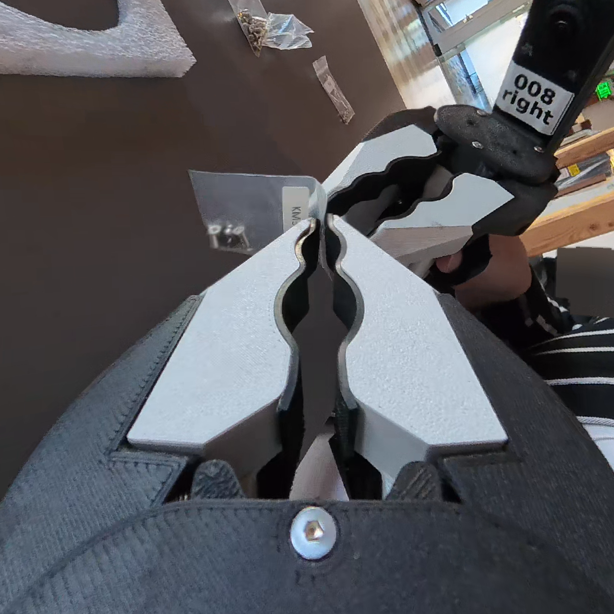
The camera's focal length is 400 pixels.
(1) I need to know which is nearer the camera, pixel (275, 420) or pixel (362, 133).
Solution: pixel (275, 420)
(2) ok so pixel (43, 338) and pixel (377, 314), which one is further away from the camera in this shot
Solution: Pixel (43, 338) is farther.
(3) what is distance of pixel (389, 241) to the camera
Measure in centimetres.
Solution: Its depth is about 15.6 cm.
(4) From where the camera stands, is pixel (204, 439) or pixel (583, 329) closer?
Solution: Pixel (204, 439) is closer.
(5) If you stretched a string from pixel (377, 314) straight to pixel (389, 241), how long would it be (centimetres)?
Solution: Around 7.4 cm.
